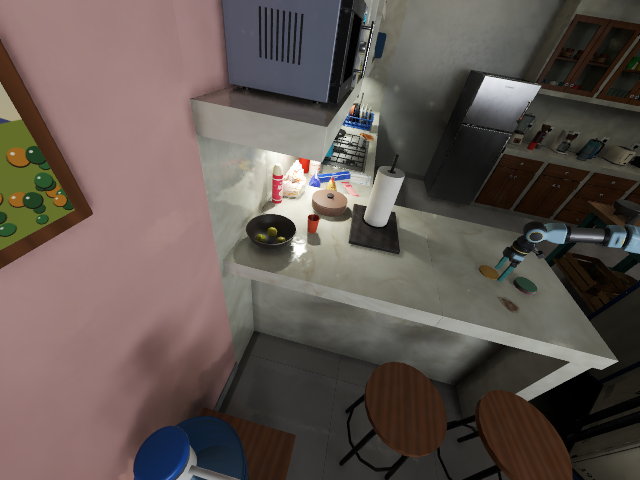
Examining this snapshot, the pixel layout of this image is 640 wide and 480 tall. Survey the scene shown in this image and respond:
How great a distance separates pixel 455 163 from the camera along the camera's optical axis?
3.403 m

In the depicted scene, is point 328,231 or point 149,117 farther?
point 328,231

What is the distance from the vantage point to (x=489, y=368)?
1437 millimetres

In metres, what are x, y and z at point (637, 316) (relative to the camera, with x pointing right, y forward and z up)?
(1.856, 1.461, -0.447)

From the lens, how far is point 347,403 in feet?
5.048

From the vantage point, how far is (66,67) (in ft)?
1.192

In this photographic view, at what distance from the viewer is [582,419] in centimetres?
142.8

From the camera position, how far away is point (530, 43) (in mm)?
3017

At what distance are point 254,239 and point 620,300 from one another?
85.22 inches

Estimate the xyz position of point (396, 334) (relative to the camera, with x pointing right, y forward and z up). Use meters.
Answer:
(0.457, 1.492, -0.564)

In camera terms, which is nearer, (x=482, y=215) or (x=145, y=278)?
(x=145, y=278)

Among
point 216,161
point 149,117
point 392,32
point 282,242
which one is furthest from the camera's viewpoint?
point 392,32

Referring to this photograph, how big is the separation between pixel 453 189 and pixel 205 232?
3.690 m

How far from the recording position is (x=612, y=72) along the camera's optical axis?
2788 millimetres

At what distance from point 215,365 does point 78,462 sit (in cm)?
68.6

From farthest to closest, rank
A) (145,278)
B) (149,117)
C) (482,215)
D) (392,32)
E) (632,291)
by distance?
1. (482,215)
2. (392,32)
3. (632,291)
4. (145,278)
5. (149,117)

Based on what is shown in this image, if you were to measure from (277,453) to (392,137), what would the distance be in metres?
4.102

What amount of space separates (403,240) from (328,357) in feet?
3.279

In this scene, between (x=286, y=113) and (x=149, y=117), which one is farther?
(x=286, y=113)

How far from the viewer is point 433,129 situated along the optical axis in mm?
3787

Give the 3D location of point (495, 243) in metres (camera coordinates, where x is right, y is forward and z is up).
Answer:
(0.981, 1.396, -0.020)

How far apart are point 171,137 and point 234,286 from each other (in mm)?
791

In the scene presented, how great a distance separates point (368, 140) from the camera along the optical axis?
2.663 metres
